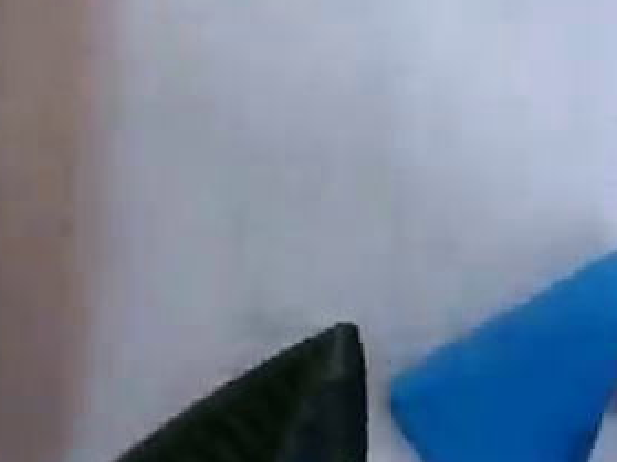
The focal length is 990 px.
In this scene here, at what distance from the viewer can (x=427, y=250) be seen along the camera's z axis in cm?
11.6

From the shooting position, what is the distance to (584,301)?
110 millimetres

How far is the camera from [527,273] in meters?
0.115

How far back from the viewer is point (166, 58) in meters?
0.117

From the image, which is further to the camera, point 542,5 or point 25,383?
point 25,383

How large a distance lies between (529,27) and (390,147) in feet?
0.068

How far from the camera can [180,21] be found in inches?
4.53

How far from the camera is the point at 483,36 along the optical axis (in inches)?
4.26

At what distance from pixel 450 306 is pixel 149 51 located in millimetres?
46

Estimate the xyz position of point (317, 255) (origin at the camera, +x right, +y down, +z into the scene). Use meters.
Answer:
(0.001, 0.003, 0.120)

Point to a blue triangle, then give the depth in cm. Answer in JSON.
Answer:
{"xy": [525, 412], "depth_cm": 11.3}

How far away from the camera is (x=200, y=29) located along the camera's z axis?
0.115 meters

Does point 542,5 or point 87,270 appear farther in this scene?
point 87,270

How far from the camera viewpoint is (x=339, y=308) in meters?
0.121

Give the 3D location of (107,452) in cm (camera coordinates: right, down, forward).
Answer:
(-2.6, 2.8, 13.4)

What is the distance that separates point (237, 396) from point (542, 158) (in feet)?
0.140
